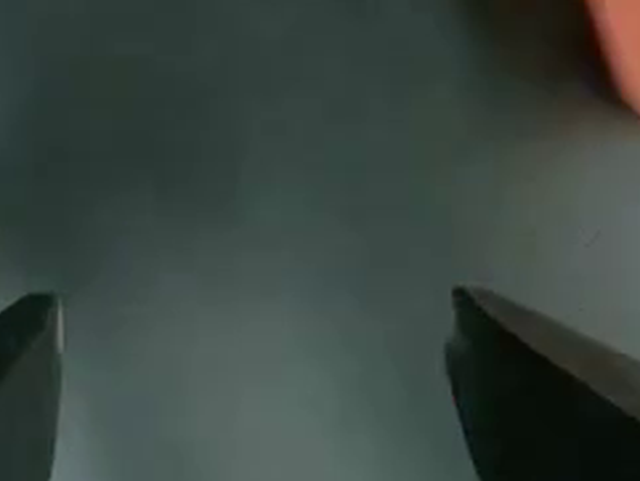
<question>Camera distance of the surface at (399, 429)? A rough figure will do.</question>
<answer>27cm.</answer>
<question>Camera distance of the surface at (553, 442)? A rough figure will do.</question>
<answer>9cm.</answer>
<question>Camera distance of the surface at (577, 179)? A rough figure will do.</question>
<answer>28cm.</answer>
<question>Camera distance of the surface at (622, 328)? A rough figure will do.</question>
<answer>29cm.</answer>
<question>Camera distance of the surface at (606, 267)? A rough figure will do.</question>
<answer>28cm.</answer>
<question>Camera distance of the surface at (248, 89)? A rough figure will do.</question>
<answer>24cm.</answer>
